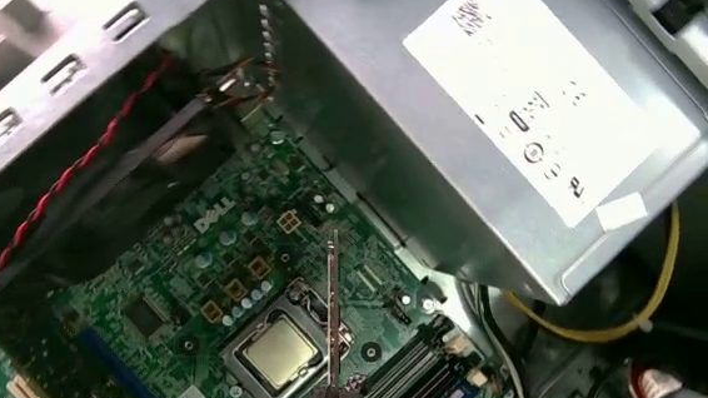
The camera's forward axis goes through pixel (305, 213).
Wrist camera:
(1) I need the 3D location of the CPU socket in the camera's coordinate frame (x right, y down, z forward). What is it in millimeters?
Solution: (-17, 81, 282)
